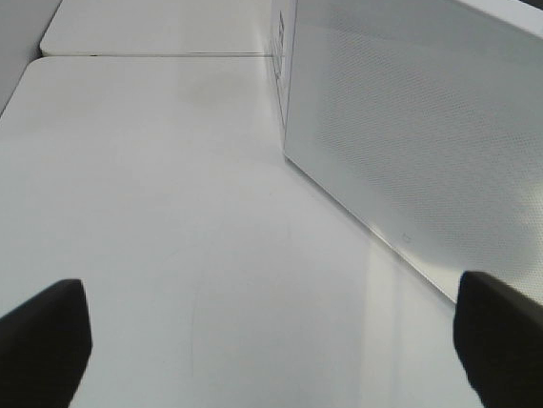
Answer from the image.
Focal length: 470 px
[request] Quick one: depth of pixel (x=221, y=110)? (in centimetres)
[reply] Roughly 60.4cm.
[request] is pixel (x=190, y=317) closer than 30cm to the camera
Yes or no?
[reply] No
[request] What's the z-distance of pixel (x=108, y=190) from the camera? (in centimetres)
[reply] Roughly 50.7cm from the viewpoint.
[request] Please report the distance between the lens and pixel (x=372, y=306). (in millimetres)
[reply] About 429mm.
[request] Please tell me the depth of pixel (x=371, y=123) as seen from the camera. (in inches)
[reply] Somewhere near 15.8in.
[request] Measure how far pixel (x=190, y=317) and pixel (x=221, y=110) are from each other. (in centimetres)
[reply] My estimate is 29.1cm.
